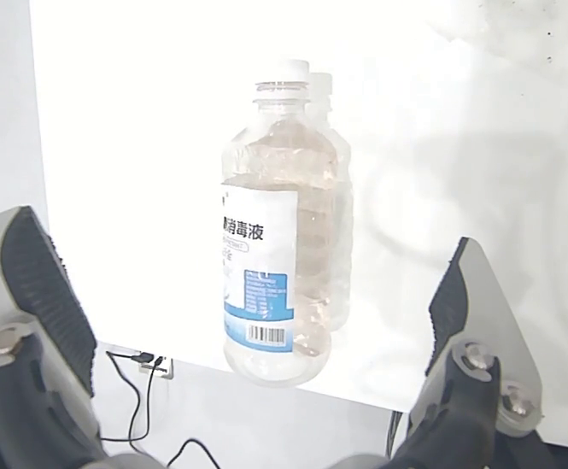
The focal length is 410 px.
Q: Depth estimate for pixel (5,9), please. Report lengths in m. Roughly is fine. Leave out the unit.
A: 0.97
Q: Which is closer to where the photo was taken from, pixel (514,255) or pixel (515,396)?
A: pixel (515,396)
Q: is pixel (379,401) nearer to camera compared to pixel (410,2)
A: no
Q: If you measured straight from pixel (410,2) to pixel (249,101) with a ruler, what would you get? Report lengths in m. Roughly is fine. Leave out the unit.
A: 0.11
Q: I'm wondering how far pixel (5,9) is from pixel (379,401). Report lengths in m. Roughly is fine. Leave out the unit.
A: 1.26
